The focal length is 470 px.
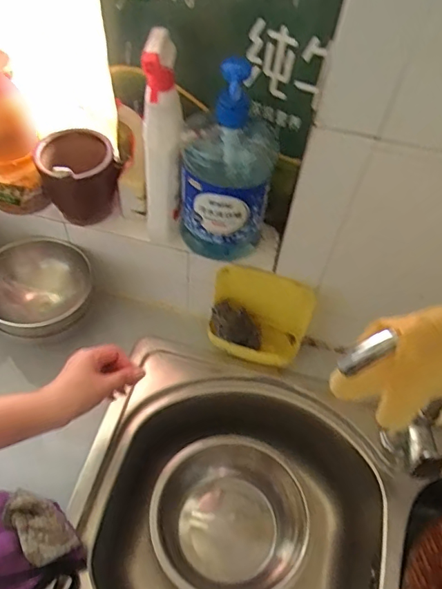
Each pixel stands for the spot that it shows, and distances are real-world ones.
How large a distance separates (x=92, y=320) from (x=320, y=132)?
0.557 metres

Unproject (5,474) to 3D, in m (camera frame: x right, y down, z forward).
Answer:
(-0.340, 0.284, 0.710)

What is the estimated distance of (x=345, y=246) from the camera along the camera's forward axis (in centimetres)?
61.4

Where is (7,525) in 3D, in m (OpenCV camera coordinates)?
(-0.270, 0.291, 0.560)

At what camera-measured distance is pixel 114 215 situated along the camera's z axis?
0.739 meters

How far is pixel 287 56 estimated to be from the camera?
22.05 inches

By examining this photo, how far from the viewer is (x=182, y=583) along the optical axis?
2.120 feet

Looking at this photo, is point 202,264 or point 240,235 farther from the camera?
point 202,264

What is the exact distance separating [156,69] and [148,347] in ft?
1.373

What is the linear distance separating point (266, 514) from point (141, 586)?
37.7 centimetres

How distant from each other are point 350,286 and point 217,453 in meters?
0.348

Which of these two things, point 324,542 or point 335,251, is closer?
point 335,251

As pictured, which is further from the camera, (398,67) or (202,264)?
(202,264)

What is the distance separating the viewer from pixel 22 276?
769mm

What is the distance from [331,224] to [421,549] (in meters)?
0.467

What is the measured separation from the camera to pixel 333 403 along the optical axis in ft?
2.440

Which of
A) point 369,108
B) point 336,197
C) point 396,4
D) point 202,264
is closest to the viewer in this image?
point 396,4

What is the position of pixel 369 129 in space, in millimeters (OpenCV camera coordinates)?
(150, -165, 495)

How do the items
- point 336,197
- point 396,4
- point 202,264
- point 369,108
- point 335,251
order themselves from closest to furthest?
point 396,4 < point 369,108 < point 336,197 < point 335,251 < point 202,264

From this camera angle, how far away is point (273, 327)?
2.578 feet

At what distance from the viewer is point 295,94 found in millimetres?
587

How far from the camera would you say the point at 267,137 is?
0.583 metres

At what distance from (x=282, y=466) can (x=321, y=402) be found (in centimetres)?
12.3
